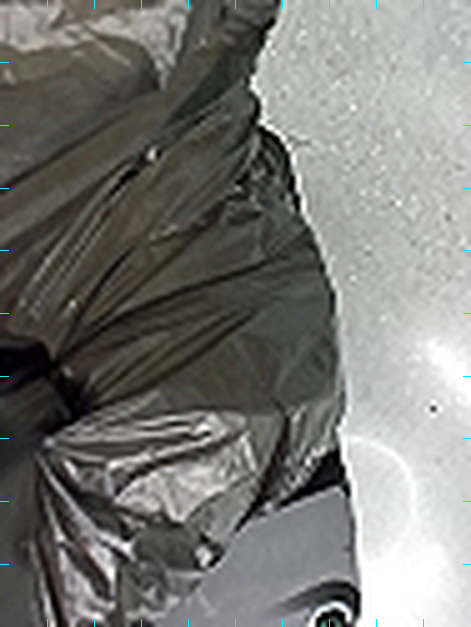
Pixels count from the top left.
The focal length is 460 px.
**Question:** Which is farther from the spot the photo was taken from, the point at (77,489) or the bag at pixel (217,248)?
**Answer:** the bag at pixel (217,248)

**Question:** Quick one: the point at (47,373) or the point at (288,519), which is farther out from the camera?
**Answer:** the point at (288,519)

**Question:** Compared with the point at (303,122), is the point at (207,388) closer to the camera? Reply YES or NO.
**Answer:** YES

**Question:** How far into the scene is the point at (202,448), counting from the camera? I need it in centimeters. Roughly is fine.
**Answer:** 13 cm

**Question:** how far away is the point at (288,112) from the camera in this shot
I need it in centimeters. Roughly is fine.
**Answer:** 71 cm

